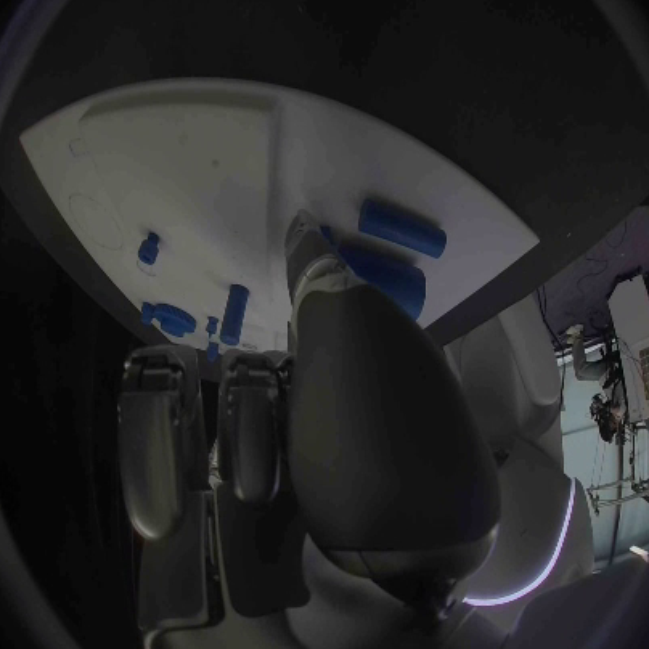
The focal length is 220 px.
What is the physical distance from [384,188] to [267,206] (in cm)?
6.4

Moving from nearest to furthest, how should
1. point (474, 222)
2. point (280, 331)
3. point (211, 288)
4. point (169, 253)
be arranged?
point (474, 222) → point (169, 253) → point (211, 288) → point (280, 331)

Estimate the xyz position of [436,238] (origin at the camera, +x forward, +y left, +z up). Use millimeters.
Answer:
(113, -65, 41)

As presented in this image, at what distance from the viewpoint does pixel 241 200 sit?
102 mm

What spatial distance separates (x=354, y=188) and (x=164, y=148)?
0.100 metres

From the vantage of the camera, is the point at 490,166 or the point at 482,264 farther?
the point at 482,264

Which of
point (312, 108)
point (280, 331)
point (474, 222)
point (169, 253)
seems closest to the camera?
point (312, 108)

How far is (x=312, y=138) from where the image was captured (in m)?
0.088

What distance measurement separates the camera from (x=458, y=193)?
0.099 metres

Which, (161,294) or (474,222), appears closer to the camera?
(474,222)

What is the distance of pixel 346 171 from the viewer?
100 millimetres

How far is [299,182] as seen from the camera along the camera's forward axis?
10.8cm

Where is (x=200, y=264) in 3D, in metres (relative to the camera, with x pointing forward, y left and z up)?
(0.149, 0.097, 0.038)

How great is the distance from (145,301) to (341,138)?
0.299 m

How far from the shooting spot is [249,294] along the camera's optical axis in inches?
7.04

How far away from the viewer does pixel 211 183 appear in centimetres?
9.3

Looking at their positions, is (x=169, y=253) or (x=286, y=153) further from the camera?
(x=169, y=253)

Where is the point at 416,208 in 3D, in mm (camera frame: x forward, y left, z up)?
(112, -54, 55)

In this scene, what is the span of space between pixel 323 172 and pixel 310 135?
0.018 metres

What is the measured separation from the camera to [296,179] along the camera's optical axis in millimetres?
106

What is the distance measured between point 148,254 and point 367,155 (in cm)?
14.2

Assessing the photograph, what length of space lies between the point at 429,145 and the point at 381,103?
30 mm

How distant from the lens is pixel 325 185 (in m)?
0.109
